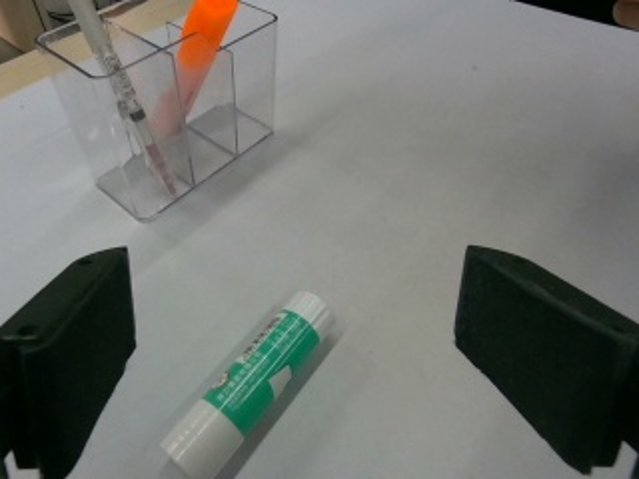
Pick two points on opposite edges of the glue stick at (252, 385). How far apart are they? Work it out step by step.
Actual size ≈ 2.3 cm
Opposite edges: (230, 366), (270, 402)
Size in the image = √((270 − 230)² + (402 − 366)²) = 54 px
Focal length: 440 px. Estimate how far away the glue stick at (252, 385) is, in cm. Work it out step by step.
Depth = focal length × actual size / size in the image = 440 × 2.3 / 54 = 18.7 cm
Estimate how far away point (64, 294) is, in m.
0.077
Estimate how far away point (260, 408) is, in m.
0.184
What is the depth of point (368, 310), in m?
0.233
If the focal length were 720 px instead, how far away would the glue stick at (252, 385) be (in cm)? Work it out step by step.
Depth = focal length × actual size / size in the image = 720 × 2.3 / 54 = 30.7 cm
